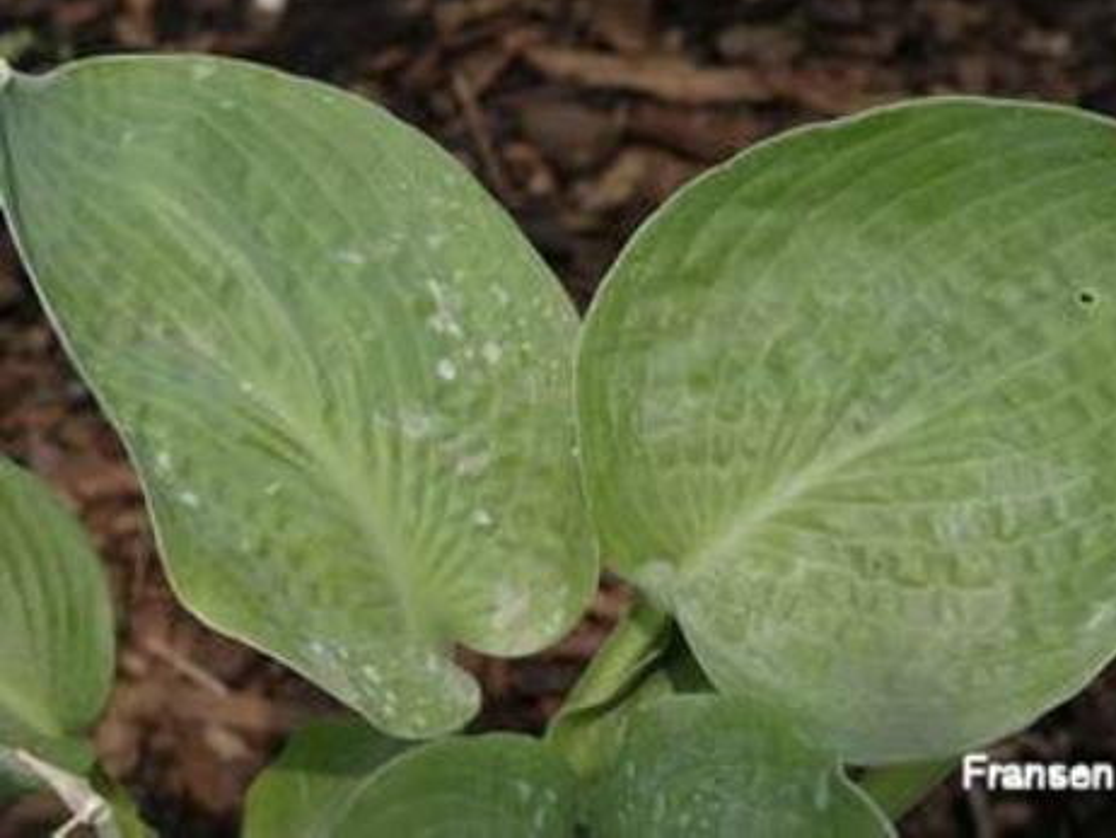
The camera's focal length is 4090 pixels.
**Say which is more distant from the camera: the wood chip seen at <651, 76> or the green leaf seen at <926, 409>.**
The farther one is the wood chip.

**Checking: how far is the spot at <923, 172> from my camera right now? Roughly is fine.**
Close to 730 mm.

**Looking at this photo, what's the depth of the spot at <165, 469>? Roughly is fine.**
It's 732 mm away.

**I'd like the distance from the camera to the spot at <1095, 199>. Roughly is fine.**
Estimated at 723 mm.

